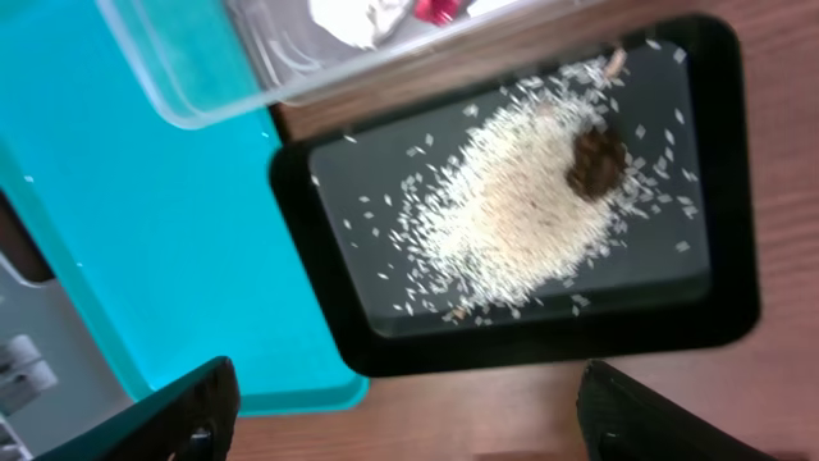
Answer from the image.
| distance from fingertips to the black tray at column 675, row 300 (cm) | 25.8 |
